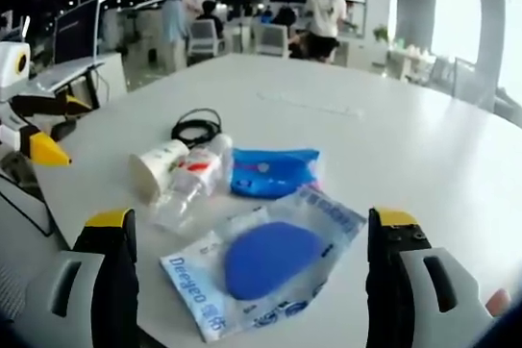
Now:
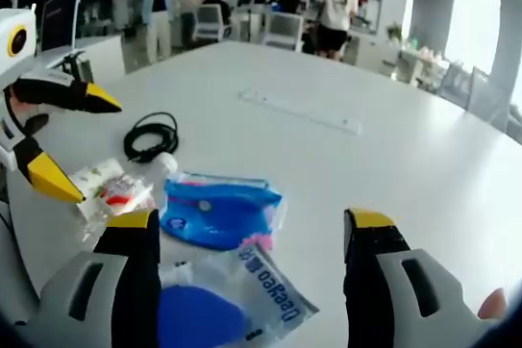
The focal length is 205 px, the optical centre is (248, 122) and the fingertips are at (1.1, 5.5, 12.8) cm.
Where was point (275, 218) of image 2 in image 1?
[317, 169]
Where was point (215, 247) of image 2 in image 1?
[276, 196]
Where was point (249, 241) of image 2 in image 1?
[304, 186]
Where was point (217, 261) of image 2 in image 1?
[285, 202]
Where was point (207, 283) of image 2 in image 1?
[281, 217]
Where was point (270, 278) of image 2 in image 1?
[326, 204]
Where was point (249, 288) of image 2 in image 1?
[313, 215]
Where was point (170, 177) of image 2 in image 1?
[234, 148]
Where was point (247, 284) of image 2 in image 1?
[311, 212]
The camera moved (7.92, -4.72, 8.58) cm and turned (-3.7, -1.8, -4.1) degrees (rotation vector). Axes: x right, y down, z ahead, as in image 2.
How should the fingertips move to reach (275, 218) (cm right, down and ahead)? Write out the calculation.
Same point in image 1: (317, 169)
Lens distortion: too large to triangulate
Estimated depth ≈ 22.7 cm
Right of the camera ≈ 3.3 cm
Down from the camera ≈ 11.6 cm
From the fingertips = (right, down, depth) − fingertips = (3.3, 11.6, 22.7) − (1.1, 5.5, 12.8) = (2.2, 6.1, 9.9) cm
Would closing now pinch that exact spot? no
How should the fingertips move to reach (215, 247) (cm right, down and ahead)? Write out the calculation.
Same point in image 1: (276, 196)
Lens distortion: too large to triangulate
Estimated depth ≈ 18.9 cm
Right of the camera ≈ -3.5 cm
Down from the camera ≈ 13.5 cm
From the fingertips = (right, down, depth) − fingertips = (-3.5, 13.5, 18.9) − (1.1, 5.5, 12.8) = (-4.6, 8.0, 6.1) cm
Would closing now pinch that exact spot? no
